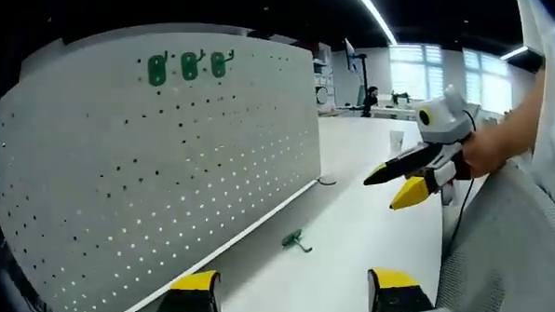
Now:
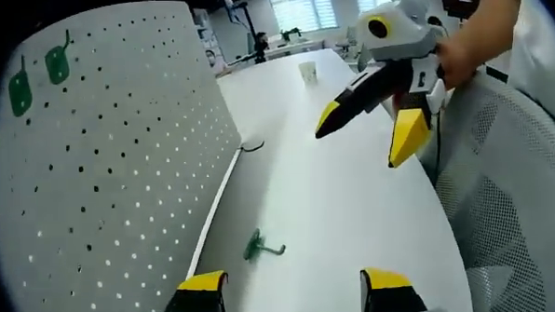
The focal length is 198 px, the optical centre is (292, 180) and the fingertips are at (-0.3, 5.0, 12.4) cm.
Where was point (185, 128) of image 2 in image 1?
[284, 145]
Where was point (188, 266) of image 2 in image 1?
[232, 237]
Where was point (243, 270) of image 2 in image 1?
[276, 251]
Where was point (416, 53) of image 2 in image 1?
[444, 140]
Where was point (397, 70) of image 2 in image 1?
[433, 153]
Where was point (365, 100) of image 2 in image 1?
[407, 168]
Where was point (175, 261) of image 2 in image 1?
[223, 229]
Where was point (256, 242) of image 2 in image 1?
[295, 237]
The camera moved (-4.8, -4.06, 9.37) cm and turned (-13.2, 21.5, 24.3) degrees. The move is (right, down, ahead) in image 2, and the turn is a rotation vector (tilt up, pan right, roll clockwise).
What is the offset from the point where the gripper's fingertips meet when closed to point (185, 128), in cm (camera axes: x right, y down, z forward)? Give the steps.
Same point in image 1: (284, 145)
Lens distortion: too large to triangulate
Depth by eye ~ 26.4 cm
Right of the camera ~ -16.4 cm
Down from the camera ~ -8.1 cm
From the fingertips = (right, down, depth) - fingertips = (-16.4, -8.1, 26.4) - (-0.3, 5.0, 12.4) = (-16.1, -13.1, 14.0) cm
Between the fingers? no
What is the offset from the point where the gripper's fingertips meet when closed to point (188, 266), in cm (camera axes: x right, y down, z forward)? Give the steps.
Same point in image 1: (232, 237)
Lens distortion: too large to triangulate
Depth by eye ~ 23.1 cm
Right of the camera ~ -14.6 cm
Down from the camera ~ 12.1 cm
From the fingertips = (right, down, depth) - fingertips = (-14.6, 12.1, 23.1) - (-0.3, 5.0, 12.4) = (-14.3, 7.1, 10.7) cm
Between the fingers? no
